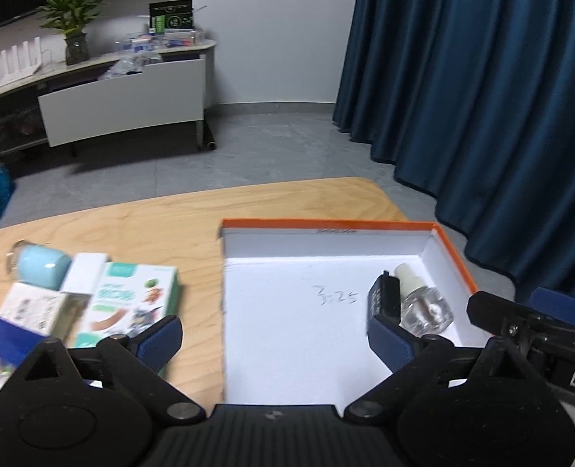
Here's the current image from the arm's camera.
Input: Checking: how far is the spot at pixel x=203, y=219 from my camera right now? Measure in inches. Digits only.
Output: 14
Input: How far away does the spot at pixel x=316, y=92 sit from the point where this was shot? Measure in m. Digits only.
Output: 1.63
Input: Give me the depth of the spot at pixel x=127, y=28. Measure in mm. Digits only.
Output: 1039
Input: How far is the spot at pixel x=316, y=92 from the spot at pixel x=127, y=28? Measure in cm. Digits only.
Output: 107
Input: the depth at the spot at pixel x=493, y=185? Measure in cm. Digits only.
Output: 85
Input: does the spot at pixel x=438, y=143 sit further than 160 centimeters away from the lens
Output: No.
